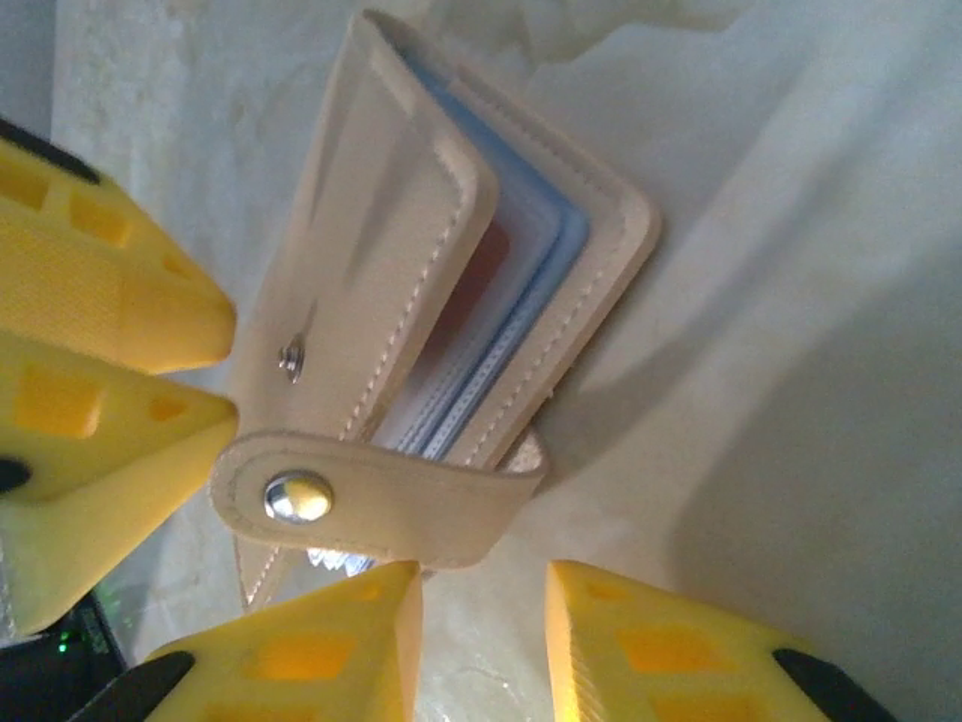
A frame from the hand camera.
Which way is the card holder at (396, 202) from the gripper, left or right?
left

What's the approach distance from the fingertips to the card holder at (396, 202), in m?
0.019

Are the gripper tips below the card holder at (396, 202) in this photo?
yes

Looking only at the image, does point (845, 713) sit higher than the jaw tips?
no

